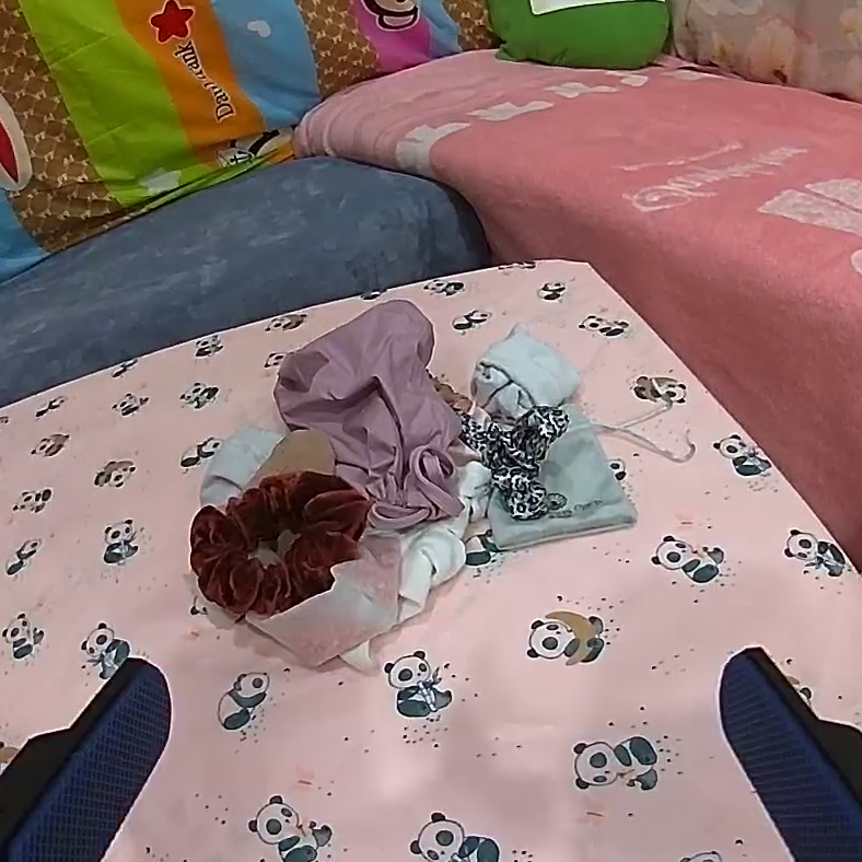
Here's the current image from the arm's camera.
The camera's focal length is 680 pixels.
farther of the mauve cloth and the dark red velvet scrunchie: mauve cloth
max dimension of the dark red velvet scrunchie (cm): 8.9
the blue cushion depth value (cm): 76.2
